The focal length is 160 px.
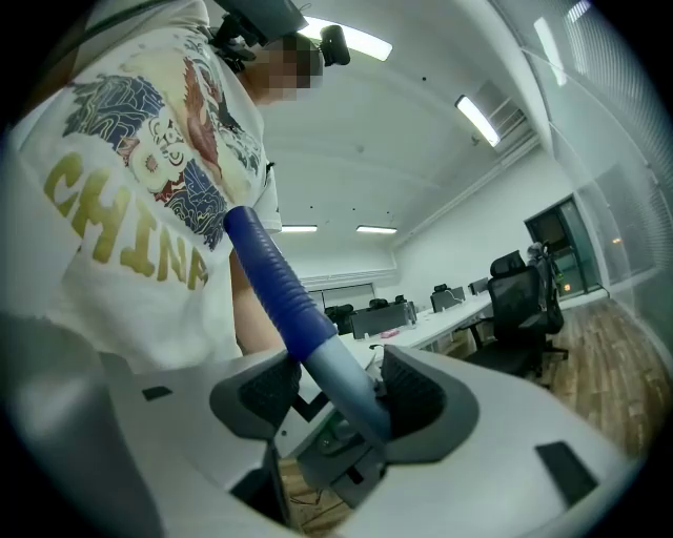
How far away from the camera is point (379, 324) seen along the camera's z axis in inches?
62.53

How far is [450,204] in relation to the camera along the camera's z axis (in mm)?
3421

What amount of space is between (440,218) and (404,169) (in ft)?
6.369

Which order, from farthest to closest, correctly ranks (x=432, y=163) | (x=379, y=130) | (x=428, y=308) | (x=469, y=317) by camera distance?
1. (x=428, y=308)
2. (x=432, y=163)
3. (x=379, y=130)
4. (x=469, y=317)

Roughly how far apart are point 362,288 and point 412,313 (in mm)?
4192

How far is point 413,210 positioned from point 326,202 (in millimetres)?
2804

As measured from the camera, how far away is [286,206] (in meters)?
3.627

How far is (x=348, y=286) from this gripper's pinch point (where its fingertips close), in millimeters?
5493

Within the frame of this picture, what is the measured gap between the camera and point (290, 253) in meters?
4.771

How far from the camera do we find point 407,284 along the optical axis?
18.118 feet

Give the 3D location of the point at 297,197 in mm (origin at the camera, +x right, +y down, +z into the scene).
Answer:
(-1000, -1639, 3424)

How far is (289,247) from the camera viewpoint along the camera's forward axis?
479.7 cm

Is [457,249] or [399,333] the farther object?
[457,249]

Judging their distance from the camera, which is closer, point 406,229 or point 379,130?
point 379,130

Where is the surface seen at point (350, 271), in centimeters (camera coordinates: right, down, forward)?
(36.3, 14.9, 530.3)

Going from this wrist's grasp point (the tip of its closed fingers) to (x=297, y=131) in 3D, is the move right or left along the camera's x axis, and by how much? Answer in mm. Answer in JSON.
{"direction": "left", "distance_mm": 686}

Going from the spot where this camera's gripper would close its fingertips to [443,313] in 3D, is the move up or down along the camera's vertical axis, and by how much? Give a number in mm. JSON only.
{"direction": "down", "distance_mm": 544}

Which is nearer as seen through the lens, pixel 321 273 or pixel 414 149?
pixel 414 149

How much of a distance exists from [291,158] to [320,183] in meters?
0.855

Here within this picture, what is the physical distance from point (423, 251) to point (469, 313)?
3.861 metres

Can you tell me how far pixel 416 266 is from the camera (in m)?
5.071

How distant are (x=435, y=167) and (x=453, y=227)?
1.681 meters

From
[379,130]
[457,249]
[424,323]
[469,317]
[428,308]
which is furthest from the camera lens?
[428,308]

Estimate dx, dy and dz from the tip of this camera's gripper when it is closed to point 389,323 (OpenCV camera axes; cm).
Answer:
(54.3, 55.2, 150.3)

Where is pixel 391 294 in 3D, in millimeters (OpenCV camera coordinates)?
(1993, 1063, 5859)

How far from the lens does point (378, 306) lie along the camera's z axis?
371.2 centimetres

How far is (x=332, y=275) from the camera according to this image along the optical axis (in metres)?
5.054
